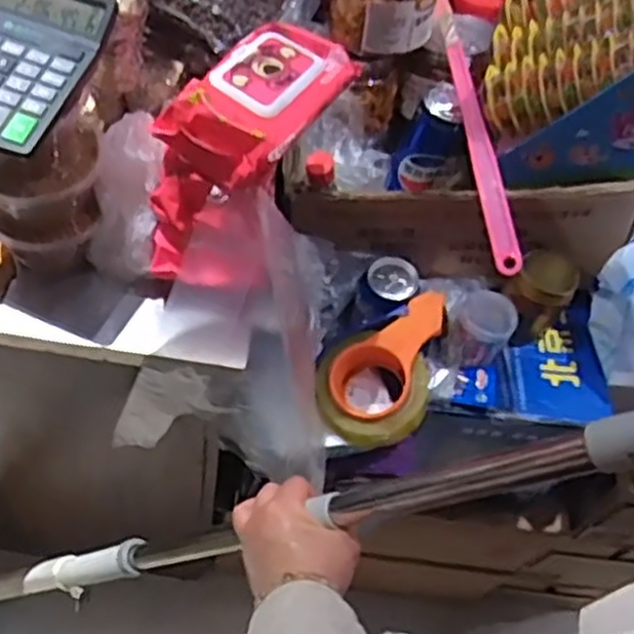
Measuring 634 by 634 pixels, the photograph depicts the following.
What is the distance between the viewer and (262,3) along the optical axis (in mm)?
688

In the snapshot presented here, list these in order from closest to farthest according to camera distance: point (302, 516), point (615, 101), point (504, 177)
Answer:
point (302, 516) < point (615, 101) < point (504, 177)

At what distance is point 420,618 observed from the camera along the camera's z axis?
1307mm

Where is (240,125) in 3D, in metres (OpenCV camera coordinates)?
(-0.058, -0.142, 0.553)

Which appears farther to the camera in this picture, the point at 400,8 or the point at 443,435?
the point at 443,435

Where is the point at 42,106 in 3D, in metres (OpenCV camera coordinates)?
(-0.196, -0.151, 0.515)

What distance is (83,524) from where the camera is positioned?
42.62 inches

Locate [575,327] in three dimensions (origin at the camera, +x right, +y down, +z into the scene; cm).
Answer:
(28.4, 1.2, 87.5)

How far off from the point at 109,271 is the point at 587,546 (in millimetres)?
802

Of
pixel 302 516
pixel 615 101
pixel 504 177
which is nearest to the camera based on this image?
pixel 302 516

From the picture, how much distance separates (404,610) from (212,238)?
0.918m

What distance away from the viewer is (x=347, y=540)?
567 millimetres

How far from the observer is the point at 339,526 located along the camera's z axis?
22.50 inches

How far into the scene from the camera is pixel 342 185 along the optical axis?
0.789m

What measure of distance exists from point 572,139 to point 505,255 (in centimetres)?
13.4

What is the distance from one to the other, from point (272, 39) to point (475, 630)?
3.551ft

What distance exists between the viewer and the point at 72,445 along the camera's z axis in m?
0.876

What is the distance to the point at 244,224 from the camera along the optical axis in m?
0.604

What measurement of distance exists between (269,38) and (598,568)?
927 millimetres

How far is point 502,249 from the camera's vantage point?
2.429 feet

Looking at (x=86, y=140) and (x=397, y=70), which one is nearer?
(x=86, y=140)

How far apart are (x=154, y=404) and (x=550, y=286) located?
1.449ft
